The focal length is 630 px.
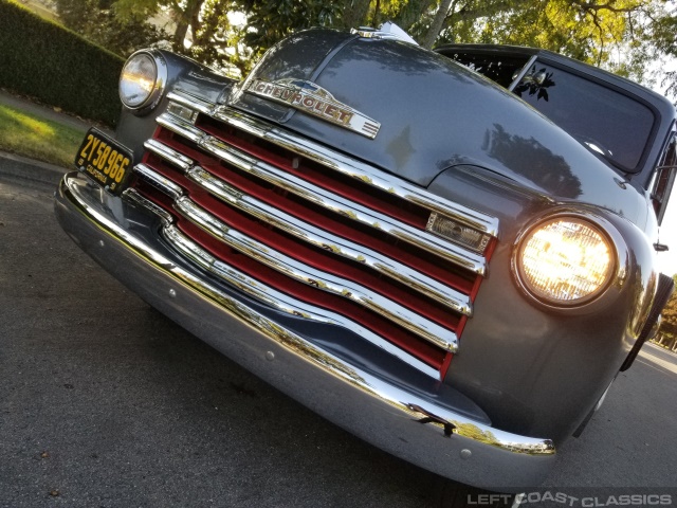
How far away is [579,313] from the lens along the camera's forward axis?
2.02 meters

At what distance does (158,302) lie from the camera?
241 centimetres

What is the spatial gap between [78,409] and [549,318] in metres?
1.78

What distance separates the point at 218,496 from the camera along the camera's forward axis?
2.19 metres

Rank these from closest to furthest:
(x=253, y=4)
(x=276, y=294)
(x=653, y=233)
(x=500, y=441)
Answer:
1. (x=500, y=441)
2. (x=276, y=294)
3. (x=653, y=233)
4. (x=253, y=4)

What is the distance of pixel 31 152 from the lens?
604cm

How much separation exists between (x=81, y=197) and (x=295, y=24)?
6317 mm

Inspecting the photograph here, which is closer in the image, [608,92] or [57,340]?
[57,340]

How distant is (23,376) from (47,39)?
381 inches

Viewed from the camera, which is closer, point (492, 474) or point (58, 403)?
point (492, 474)

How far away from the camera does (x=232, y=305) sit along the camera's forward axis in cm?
223

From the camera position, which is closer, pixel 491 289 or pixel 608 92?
pixel 491 289

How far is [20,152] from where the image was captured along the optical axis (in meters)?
5.95

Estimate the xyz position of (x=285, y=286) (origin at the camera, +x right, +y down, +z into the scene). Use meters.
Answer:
(-0.20, 0.12, 2.41)

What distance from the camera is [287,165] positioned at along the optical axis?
2.47 metres

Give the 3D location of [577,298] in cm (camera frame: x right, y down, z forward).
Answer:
(76, 14, 202)

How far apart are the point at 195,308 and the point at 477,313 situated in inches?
39.6

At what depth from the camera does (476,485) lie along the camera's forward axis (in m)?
2.04

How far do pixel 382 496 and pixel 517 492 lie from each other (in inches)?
27.0

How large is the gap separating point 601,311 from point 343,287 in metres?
0.88

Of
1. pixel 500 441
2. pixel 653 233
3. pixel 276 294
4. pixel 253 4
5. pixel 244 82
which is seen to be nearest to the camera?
pixel 500 441

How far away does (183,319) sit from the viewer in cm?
234

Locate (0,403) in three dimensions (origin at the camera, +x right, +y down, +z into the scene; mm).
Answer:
(-1235, 547, 2303)
